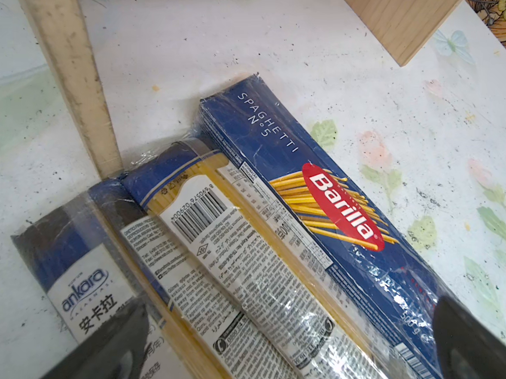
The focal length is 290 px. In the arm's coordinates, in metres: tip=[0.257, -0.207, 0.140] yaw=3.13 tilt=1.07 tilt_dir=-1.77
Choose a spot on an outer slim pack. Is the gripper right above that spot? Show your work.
Outer slim pack: pixel (350, 243)
Spot straight below the gripper: (235, 334)
Offset right in the image ≈ 0.076 m
Offset up in the image ≈ 0.054 m
Image right, in the arm's axes = (cos(yaw), sin(yaw)) = (cos(3.13), sin(3.13)) = (-1.000, 0.012)
Image up, in the arm's axes = (-sin(yaw), cos(yaw)) = (-0.012, -1.000)
Move = offset right · image right + offset up · image up = 0.076 · (-1.000, 0.012) + 0.054 · (-0.012, -1.000) = (-0.077, -0.053) m
New position = tip + move = (0.257, -0.207) + (-0.077, -0.053) = (0.180, -0.260) m
Distance to move = √((-0.077)² + (-0.053)²) = 0.093 m
Lined up (within 0.02 m)? 0.093 ≥ 0.02, so no
